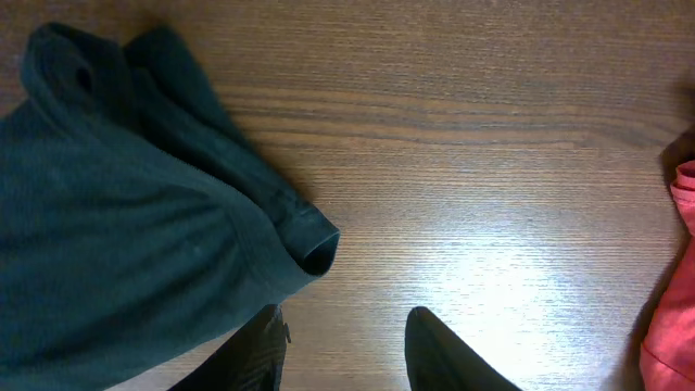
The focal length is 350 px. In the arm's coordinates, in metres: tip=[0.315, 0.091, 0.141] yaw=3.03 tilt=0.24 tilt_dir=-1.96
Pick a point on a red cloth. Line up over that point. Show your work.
Red cloth: at (667, 357)
Where the gripper would land: (330, 202)
Error right in the image: about 0.254 m
Error up in the image: about -0.120 m
Image right, in the arm's axes = (cos(yaw), sin(yaw)) = (cos(3.03), sin(3.03)) = (-0.994, 0.111)
Image up, in the arm's axes = (-sin(yaw), cos(yaw)) = (-0.111, -0.994)
Move = error right * image right + error up * image up = 0.254 * (-0.994, 0.111) + (-0.120) * (-0.111, -0.994) = (-0.239, 0.147) m
Target = tip + move = (0.315, 0.091) + (-0.239, 0.147) = (0.076, 0.238) m
Length of the move = sqrt((-0.239)^2 + 0.147^2) = 0.281 m
Lined up already (within 0.02 m)? 0.281 >= 0.02, so no
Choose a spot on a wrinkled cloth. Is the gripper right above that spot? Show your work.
Wrinkled cloth: at (163, 237)
Where the gripper would land: (330, 202)
Error right in the image: about -0.110 m
Error up in the image: about -0.019 m
Image right, in the arm's axes = (cos(yaw), sin(yaw)) = (cos(3.03), sin(3.03)) = (-0.994, 0.111)
Image up, in the arm's axes = (-sin(yaw), cos(yaw)) = (-0.111, -0.994)
Move = error right * image right + error up * image up = -0.110 * (-0.994, 0.111) + (-0.019) * (-0.111, -0.994) = (0.111, 0.007) m
Target = tip + move = (0.315, 0.091) + (0.111, 0.007) = (0.426, 0.098) m
Length of the move = sqrt(0.111^2 + 0.007^2) = 0.111 m
Lined up (within 0.02 m)? 0.111 >= 0.02, so no
